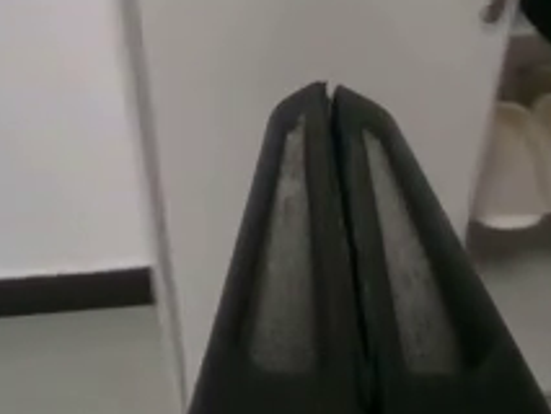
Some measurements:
Please tell me the depth of the shut door at 316,37 as seen from the camera.
=> About 53.4 cm
Compared with pixel 210,221, is pixel 156,373 farther from the camera? (Y/N)
=> Y
How far does pixel 371,55 lie from the point of view of this shot?
=> About 55.2 cm
What's the camera depth reading for pixel 164,399?
=> About 104.7 cm
If I drew a straight line from the shut door at 316,37 to pixel 210,221, how long would it be?
=> About 17.5 cm
Could you estimate how far pixel 472,107 is from the camera?
=> About 60.0 cm
pixel 159,27 or pixel 97,40 nearer to camera
=> Pixel 159,27
